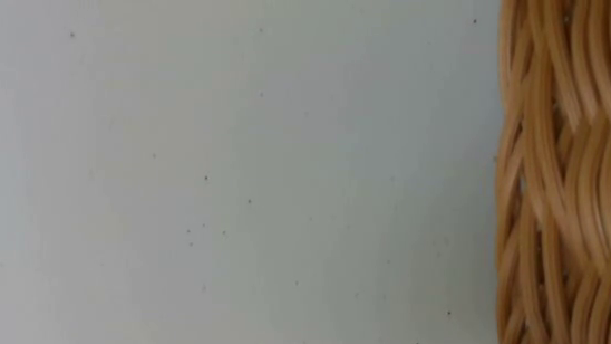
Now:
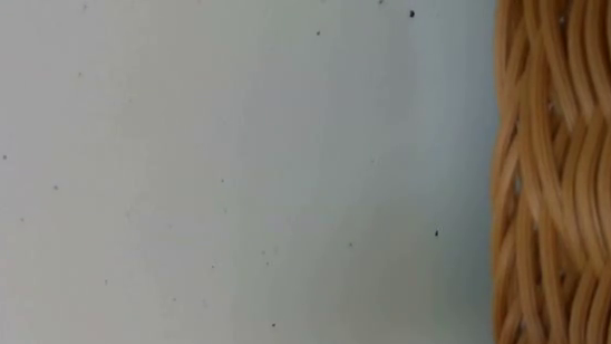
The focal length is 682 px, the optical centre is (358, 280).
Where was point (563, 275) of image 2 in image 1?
moved
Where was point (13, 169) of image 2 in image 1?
[214, 187]
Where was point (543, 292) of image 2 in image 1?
moved
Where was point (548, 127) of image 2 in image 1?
moved
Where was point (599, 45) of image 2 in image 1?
moved
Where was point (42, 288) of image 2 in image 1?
[245, 292]
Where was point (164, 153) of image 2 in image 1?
[339, 158]
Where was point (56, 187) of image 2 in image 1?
[250, 200]
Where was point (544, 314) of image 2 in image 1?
moved
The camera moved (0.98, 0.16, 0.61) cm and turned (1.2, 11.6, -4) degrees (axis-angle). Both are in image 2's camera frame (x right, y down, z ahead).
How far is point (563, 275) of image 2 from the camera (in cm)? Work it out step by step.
In image 1: it moved, so can't triangulate
Depth by eye ≈ 11.8 cm
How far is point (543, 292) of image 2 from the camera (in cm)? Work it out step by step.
In image 1: it moved, so can't triangulate
Depth by eye ≈ 12.3 cm
